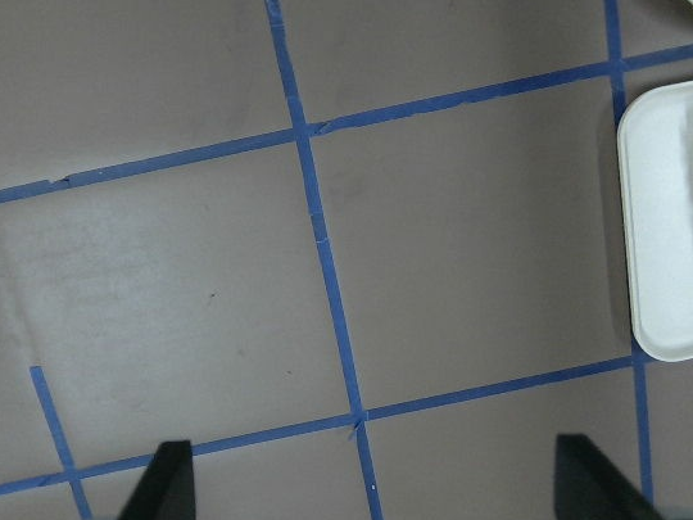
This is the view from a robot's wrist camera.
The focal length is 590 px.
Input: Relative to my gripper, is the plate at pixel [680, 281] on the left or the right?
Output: right
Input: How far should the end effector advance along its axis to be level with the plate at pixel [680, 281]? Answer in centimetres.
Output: 32.2
